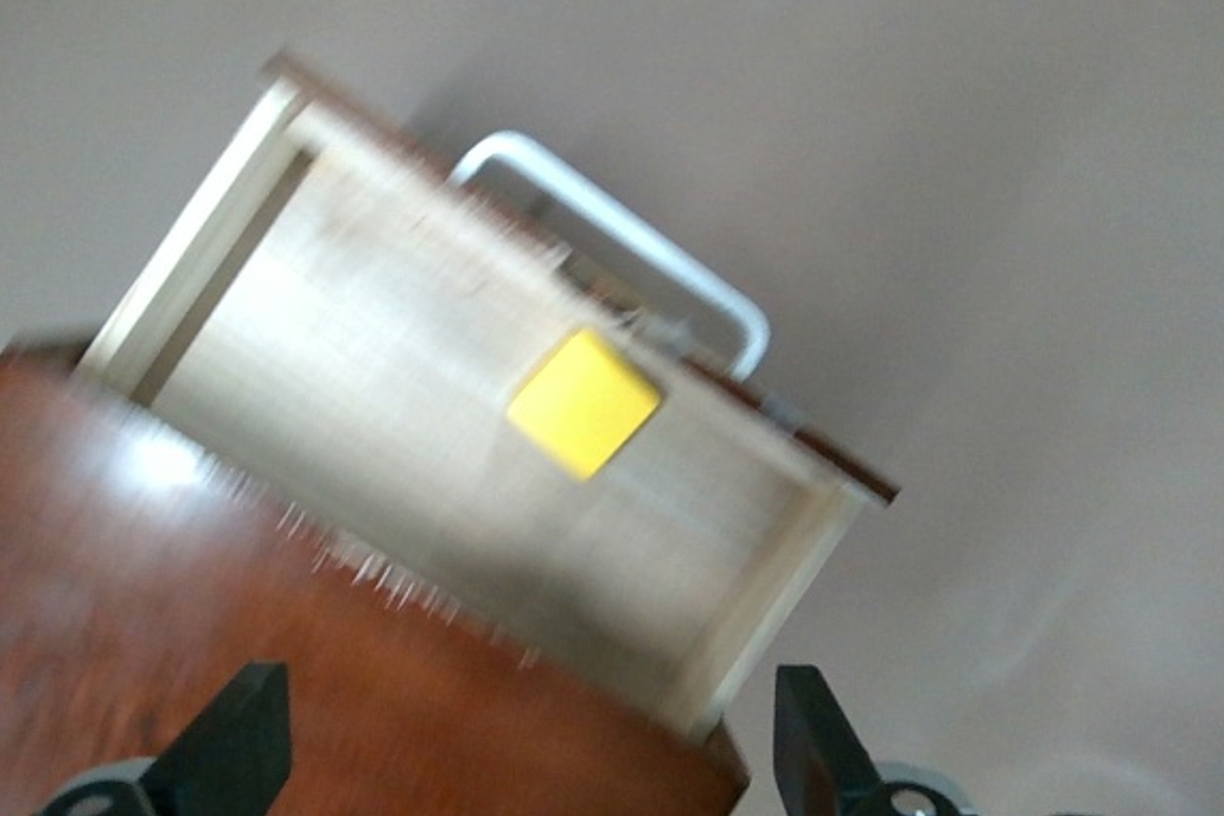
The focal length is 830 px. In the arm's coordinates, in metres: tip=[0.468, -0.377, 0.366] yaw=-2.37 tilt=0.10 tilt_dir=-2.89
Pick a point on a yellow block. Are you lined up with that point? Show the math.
Yellow block: pixel (586, 400)
Going straight down, the gripper lands at: (521, 430)
Offset right in the image ≈ 0.029 m
Offset up in the image ≈ 0.020 m
Image right, in the arm's axes = (cos(yaw), sin(yaw)) = (cos(-2.37), sin(-2.37)) = (-0.717, -0.697)
Image up, in the arm's axes = (-sin(yaw), cos(yaw)) = (0.697, -0.717)
Move = offset right * image right + offset up * image up = 0.029 * (-0.717, -0.697) + 0.020 * (0.697, -0.717) = (-0.007, -0.035) m
Target = tip + move = (0.468, -0.377) + (-0.007, -0.035) = (0.461, -0.412) m
Distance to move = sqrt((-0.007)^2 + (-0.035)^2) = 0.036 m
Lined up (within 0.02 m)? 0.036 >= 0.02, so no
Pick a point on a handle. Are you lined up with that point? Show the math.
Handle: pixel (742, 315)
Going straight down, the gripper lands at: (521, 430)
Offset right in the image ≈ 0.111 m
Offset up in the image ≈ 0.054 m
Image right, in the arm's axes = (cos(yaw), sin(yaw)) = (cos(-2.37), sin(-2.37)) = (-0.717, -0.697)
Image up, in the arm's axes = (-sin(yaw), cos(yaw)) = (0.697, -0.717)
Move = offset right * image right + offset up * image up = 0.111 * (-0.717, -0.697) + 0.054 * (0.697, -0.717) = (-0.042, -0.116) m
Target = tip + move = (0.468, -0.377) + (-0.042, -0.116) = (0.426, -0.493) m
Distance to move = sqrt((-0.042)^2 + (-0.116)^2) = 0.123 m
Lined up (within 0.02 m)? 0.123 >= 0.02, so no
